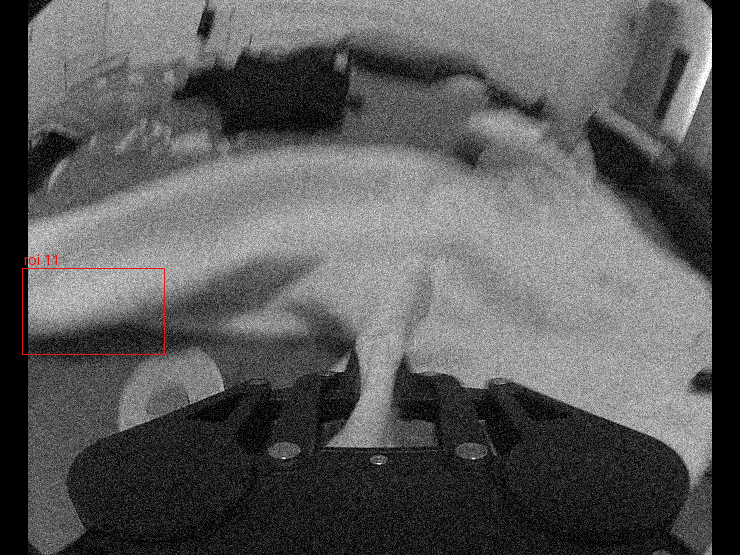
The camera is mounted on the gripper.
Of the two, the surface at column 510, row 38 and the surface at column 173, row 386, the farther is the surface at column 510, row 38.
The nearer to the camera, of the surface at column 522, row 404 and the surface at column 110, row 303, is the surface at column 522, row 404.
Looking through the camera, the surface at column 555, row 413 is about 7.4 centimeters away.
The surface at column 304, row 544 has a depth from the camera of 3.6 centimeters.
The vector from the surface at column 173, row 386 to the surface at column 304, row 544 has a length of 17.6 centimeters.
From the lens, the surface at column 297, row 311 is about 20.0 centimeters away.
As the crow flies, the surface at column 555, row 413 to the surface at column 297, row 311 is 16.3 centimeters.
